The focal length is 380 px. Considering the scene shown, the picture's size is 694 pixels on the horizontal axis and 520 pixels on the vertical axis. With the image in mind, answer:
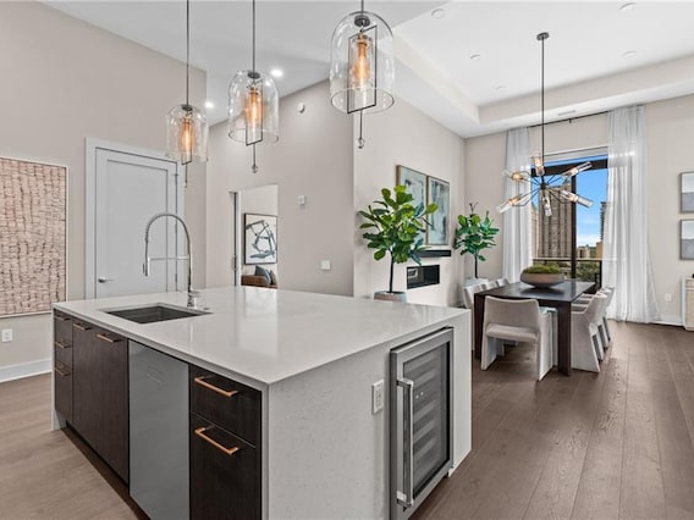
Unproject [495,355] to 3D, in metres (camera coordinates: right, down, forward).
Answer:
(1.54, 1.00, 3.88)

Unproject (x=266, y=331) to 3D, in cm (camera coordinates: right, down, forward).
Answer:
(-34, 30, 159)

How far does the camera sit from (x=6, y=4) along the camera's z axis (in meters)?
3.40

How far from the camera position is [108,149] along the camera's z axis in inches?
160

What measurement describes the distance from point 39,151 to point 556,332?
5.30 m

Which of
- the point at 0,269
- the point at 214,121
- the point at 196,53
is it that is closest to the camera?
the point at 0,269

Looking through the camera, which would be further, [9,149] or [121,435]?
[9,149]

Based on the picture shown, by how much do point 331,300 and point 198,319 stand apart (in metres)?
0.88

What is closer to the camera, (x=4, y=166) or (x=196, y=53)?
(x=4, y=166)

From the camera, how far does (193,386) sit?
1265 mm

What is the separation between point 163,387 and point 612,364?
4.11 m

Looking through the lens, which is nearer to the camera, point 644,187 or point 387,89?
point 387,89

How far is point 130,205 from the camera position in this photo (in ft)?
13.9

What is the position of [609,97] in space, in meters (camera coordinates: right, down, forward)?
(3.89, -2.42, 5.51)

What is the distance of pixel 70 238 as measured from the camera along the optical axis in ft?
12.5

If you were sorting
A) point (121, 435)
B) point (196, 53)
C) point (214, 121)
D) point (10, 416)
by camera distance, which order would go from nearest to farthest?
point (121, 435)
point (10, 416)
point (196, 53)
point (214, 121)

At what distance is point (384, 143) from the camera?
5.25 m

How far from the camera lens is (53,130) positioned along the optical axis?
12.1 ft

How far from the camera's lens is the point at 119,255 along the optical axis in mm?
4160

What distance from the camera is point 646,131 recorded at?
577cm

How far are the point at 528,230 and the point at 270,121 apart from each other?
582 centimetres

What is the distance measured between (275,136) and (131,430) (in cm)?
196

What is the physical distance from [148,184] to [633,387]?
523cm
